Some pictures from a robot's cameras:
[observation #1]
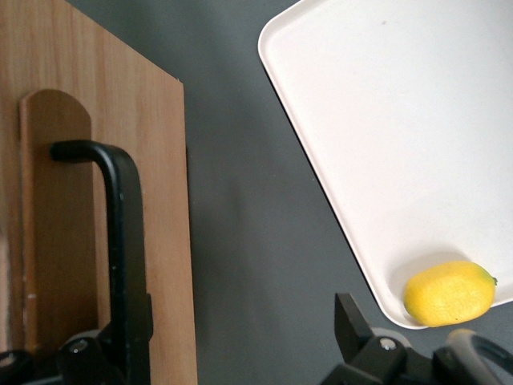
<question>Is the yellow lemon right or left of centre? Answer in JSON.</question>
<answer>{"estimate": "right"}</answer>
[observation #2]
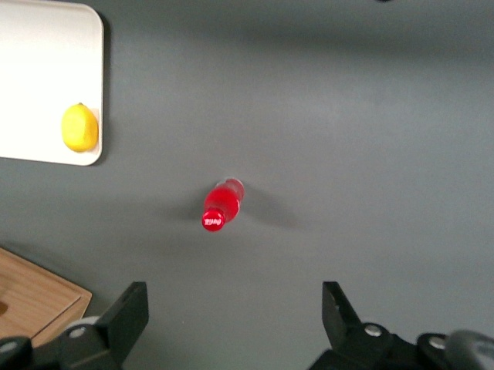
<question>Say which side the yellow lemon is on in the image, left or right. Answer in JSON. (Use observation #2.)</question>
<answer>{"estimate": "left"}</answer>
